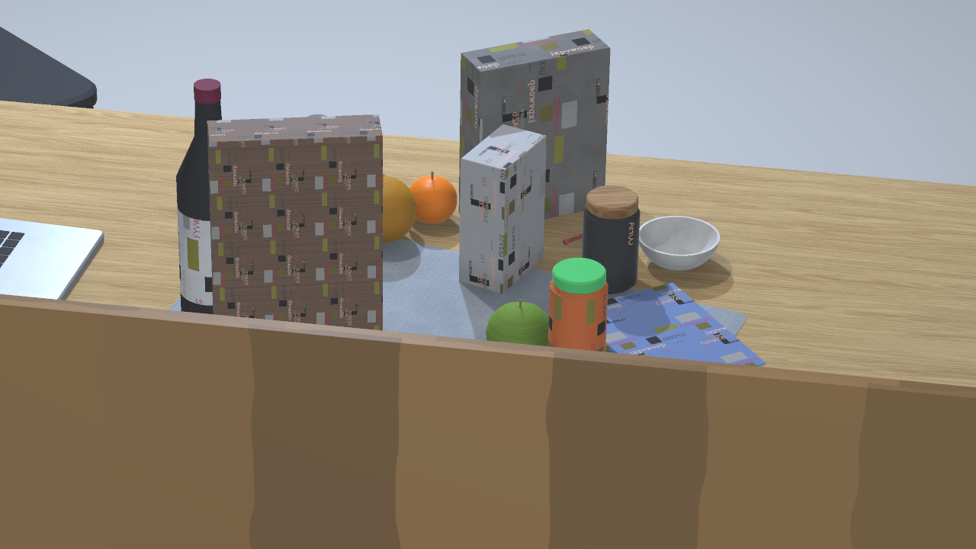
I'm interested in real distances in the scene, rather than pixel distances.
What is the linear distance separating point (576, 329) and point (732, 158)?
200.1 cm

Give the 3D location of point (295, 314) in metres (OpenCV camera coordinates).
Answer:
(-0.213, 0.044, 3.516)

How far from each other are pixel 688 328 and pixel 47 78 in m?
1.363

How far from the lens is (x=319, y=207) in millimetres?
3453

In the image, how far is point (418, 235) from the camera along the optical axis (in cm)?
384.8

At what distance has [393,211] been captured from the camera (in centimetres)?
378.4

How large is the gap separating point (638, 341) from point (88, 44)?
240.9 cm

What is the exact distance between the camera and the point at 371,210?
3.462 metres

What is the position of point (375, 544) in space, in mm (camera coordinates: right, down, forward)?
(-115, 275, 3247)

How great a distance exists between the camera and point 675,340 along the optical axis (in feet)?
11.827

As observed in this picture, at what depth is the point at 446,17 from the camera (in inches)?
232.66

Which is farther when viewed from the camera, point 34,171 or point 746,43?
point 746,43

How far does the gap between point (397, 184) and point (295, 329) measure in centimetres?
68.5

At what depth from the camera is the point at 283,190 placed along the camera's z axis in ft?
11.279

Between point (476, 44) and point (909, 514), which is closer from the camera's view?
point (909, 514)

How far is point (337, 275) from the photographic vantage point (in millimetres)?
3498

